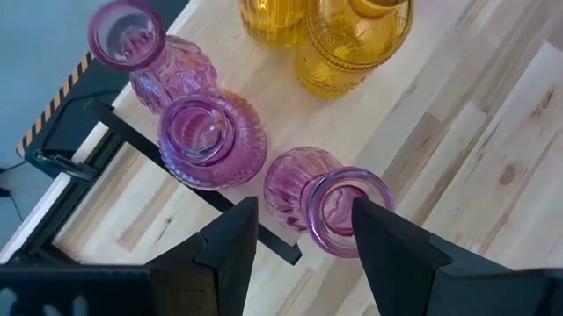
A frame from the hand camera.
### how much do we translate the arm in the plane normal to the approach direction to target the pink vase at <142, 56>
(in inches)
Left 3.3 in, up 2.2 in

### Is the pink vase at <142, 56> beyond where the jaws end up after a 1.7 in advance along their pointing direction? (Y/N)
Y

